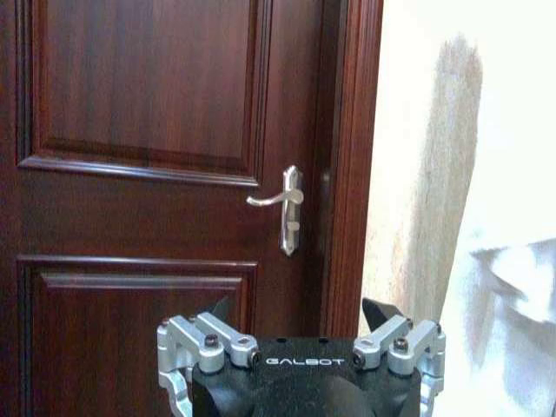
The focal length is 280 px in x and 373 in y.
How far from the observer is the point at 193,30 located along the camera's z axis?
22.18 inches

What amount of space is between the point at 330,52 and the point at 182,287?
18.62 inches

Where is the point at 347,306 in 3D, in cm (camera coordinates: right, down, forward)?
(12.7, 13.8, 54.7)

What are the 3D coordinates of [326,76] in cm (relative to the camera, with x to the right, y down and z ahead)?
(9.2, -21.2, 59.1)

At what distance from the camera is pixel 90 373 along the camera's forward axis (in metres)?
0.56

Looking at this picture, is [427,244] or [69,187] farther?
[427,244]

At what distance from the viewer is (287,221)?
2.010 feet

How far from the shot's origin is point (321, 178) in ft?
1.94

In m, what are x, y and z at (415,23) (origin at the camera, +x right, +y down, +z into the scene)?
(0.270, -0.286, 0.569)

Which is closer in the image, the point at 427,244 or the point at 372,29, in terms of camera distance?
the point at 372,29

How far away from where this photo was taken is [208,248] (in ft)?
1.93

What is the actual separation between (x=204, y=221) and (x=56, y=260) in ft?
0.91

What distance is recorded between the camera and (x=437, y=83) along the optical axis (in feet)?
1.92

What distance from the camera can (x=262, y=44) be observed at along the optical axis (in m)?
0.59

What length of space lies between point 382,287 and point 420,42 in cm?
38.5

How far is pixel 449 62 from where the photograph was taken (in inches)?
23.25

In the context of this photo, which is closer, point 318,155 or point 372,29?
point 372,29

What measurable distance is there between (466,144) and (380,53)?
25.3cm

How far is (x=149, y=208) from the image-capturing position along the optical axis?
0.56 m

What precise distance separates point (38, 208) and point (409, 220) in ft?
2.36

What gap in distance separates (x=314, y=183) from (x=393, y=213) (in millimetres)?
171
